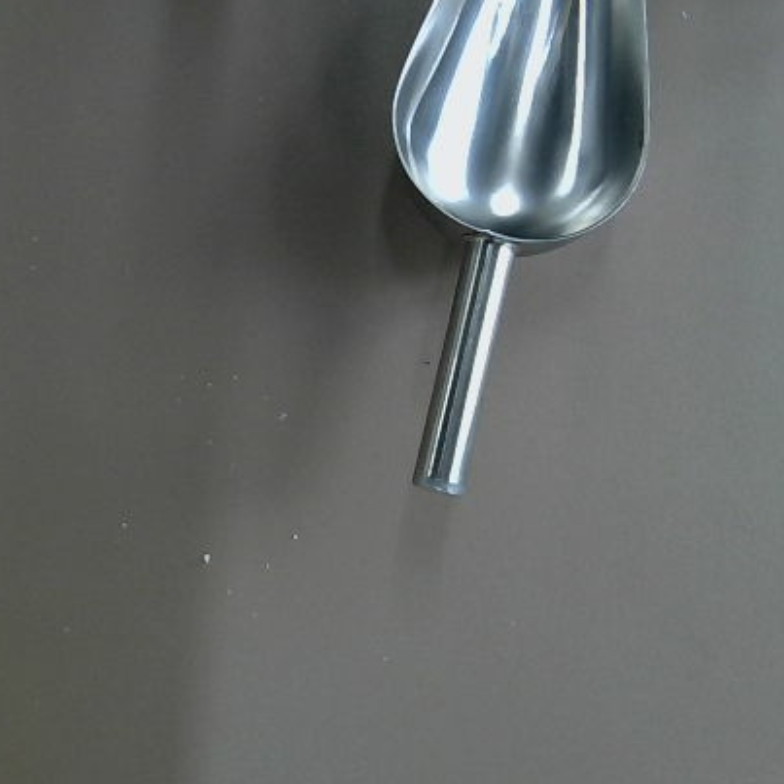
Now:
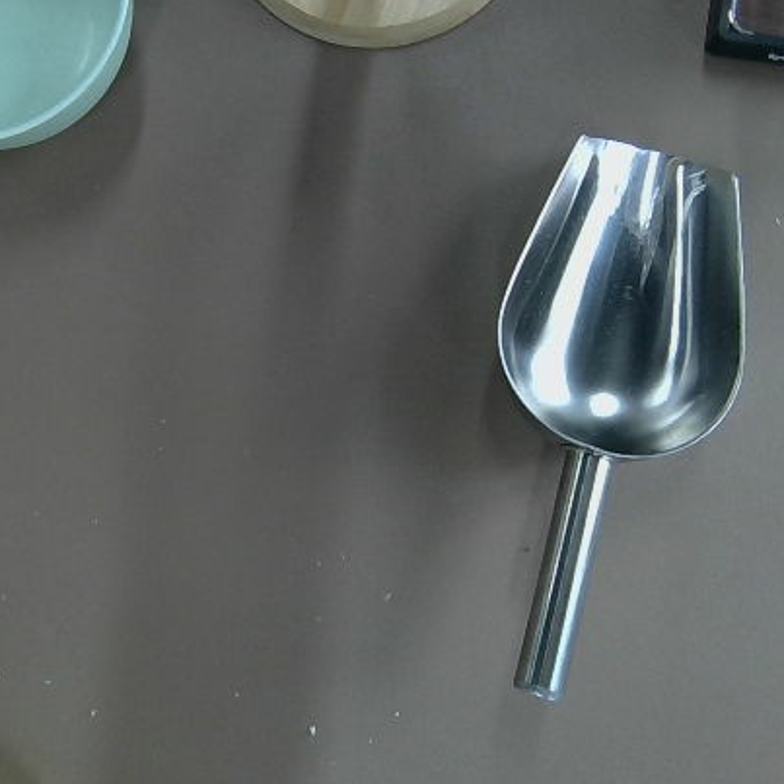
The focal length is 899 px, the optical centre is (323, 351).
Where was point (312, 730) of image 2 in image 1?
[206, 558]
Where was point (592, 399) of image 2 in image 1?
[493, 195]
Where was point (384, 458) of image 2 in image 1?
[277, 271]
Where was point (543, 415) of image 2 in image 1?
[442, 204]
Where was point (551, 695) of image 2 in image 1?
[451, 488]
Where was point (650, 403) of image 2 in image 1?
[554, 195]
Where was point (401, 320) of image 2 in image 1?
[293, 123]
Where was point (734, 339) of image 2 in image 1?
[639, 123]
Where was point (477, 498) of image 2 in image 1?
[376, 311]
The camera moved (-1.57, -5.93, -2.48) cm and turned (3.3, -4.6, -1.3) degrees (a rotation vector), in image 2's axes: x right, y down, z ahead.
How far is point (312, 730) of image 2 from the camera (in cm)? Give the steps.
Match in image 1: (206, 558)
Lens distortion: small
Without the rotation = (206, 558) rotated by (-3.3, 4.6, 1.3) degrees = (272, 610)
Parallax in y = 610 - 730 = -120 px
Pixels from centre = 610 - 351 = 259 px
Depth = (focal length * move down - pixels from centre * move ahead) / parallax = (899 * (-5.93) - 259 * (-2.48)) / (-120) = (-5331.07 - (-642.32)) / (-120) = -4688.75 / (-120) = 39.1 cm
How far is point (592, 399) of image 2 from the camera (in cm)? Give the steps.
Match in image 1: (493, 195)
Lens distortion: small
Without the rotation = (493, 195) rotated by (-3.3, 4.6, 1.3) degrees = (570, 250)
Parallax in y = 250 - 399 = -149 px
Pixels from centre = 250 - 351 = -101 px
Depth = (focal length * move down - pixels from centre * move ahead) / parallax = (899 * (-5.93) - (-101) * (-2.48)) / (-149) = (-5331.07 - 250.48) / (-149) = -5581.55 / (-149) = 37.5 cm
